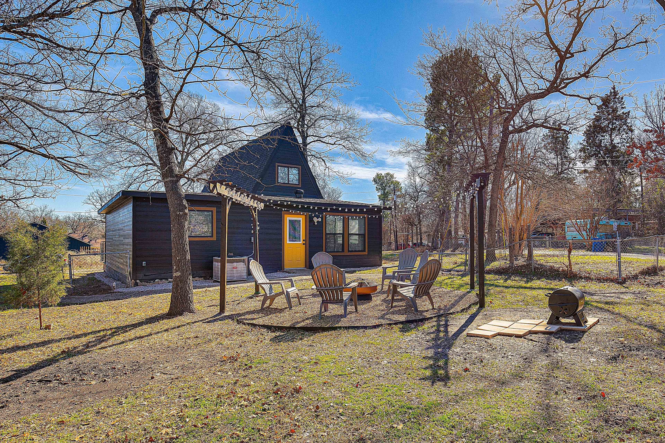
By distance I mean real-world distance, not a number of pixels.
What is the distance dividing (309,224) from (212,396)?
9.52 metres

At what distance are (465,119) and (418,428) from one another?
11.0 meters

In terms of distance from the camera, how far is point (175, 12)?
397cm

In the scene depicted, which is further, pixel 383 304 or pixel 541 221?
pixel 541 221

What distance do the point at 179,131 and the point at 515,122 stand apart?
452 inches

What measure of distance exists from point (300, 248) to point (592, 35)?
1063 centimetres

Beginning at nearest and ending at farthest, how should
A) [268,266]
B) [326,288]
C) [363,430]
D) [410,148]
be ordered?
[363,430] < [326,288] < [268,266] < [410,148]

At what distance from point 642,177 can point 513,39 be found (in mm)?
15440

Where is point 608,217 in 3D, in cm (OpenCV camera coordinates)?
(1880, -24, 2312)

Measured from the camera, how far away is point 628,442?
207 centimetres

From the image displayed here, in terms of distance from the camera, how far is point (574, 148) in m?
26.5

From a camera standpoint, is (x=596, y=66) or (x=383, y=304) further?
(x=596, y=66)

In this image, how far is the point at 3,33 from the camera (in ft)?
9.45

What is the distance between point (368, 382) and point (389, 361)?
0.62 meters

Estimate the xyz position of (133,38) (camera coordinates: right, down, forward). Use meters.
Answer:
(-2.62, -2.41, 4.47)

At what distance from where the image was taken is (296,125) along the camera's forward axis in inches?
766

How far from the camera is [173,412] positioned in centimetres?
254

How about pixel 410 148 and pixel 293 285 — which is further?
pixel 410 148

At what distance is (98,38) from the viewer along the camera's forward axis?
11.1 ft

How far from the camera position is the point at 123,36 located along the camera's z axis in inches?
142

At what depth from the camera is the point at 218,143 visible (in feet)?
16.9

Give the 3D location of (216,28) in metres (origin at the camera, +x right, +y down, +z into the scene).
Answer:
(-1.34, -2.23, 3.92)

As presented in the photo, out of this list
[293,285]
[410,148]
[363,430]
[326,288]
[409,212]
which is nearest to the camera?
[363,430]
